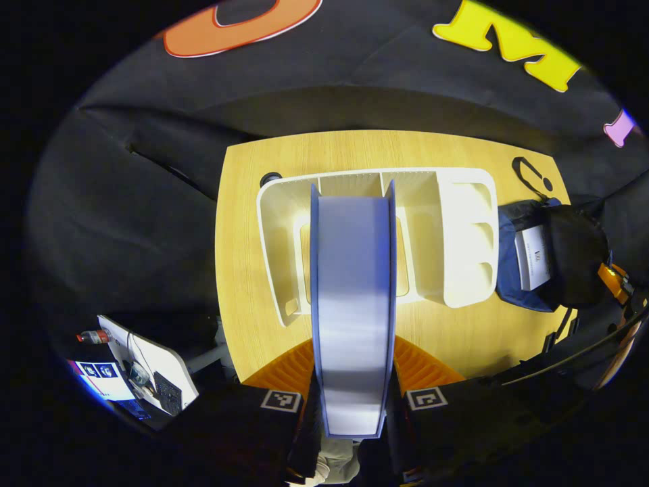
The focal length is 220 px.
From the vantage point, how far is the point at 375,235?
104 millimetres

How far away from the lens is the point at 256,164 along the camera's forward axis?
457 millimetres

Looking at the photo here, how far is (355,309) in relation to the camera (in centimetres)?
10.2

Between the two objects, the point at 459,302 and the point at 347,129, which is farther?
the point at 347,129

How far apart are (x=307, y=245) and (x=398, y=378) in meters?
0.361

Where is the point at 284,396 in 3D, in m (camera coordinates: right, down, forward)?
(-0.019, 0.068, 0.064)

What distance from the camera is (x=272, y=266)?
280 millimetres

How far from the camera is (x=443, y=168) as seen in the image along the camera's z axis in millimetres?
240

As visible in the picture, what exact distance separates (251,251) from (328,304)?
0.365 m

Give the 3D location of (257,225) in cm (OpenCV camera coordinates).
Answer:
(-14.4, -4.3, 43.9)

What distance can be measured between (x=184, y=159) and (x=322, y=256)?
0.597m

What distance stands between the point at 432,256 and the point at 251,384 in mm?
307

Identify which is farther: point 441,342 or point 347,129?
point 347,129

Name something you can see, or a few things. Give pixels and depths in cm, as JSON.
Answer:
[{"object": "book", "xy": [353, 304], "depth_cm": 10.2}, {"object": "bookshelf", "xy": [458, 237], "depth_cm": 24.7}]

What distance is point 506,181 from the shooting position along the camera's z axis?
0.408m

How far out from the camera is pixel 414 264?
39.8 cm

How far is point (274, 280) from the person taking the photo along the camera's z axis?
0.281m

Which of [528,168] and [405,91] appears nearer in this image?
[405,91]
